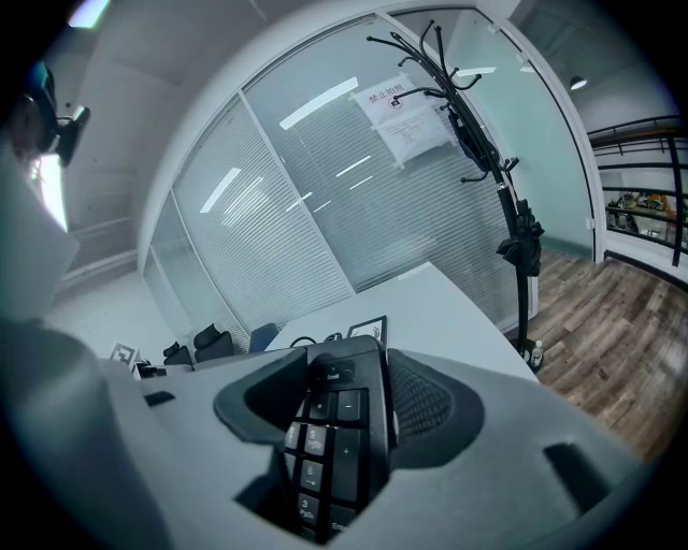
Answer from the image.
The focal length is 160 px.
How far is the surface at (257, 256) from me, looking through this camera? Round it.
101 centimeters
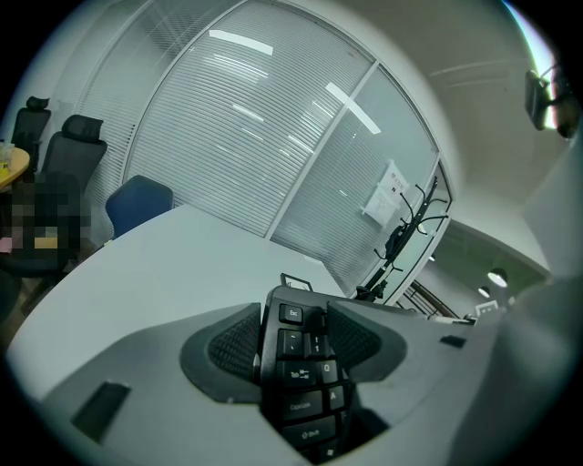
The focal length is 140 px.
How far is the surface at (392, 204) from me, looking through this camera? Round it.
99 centimeters
